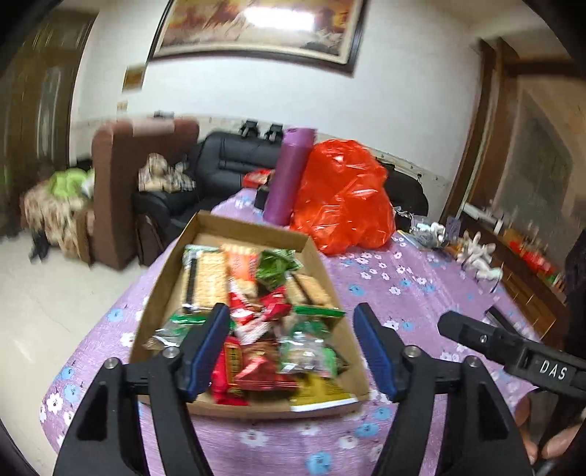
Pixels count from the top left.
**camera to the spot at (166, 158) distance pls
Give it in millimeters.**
Somewhere near 1282 mm.

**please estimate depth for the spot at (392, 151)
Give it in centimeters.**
Its depth is about 164.9 cm.

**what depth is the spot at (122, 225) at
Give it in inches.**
It's roughly 42.2 in from the lens.

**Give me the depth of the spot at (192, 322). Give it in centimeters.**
Close to 18.0 cm.

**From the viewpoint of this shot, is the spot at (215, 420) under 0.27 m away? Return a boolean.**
true

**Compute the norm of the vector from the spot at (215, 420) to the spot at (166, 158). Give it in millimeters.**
That's roughly 1584 mm.

